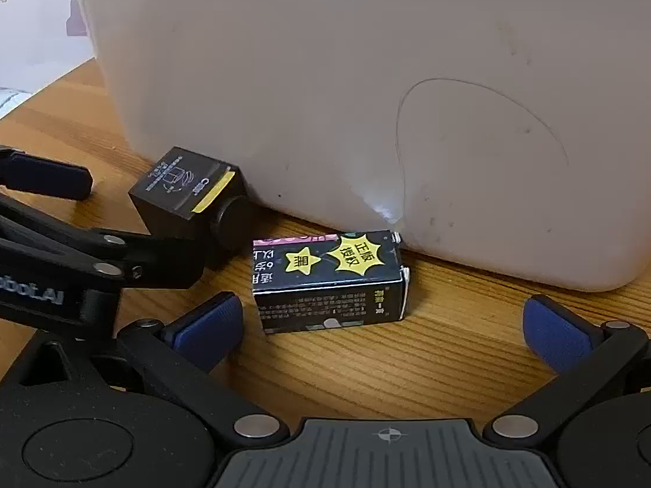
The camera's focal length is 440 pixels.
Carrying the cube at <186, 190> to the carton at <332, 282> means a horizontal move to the right in the frame.
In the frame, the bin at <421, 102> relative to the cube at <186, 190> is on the right.
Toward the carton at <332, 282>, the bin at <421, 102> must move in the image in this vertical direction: down.
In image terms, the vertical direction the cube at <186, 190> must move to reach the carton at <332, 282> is down.
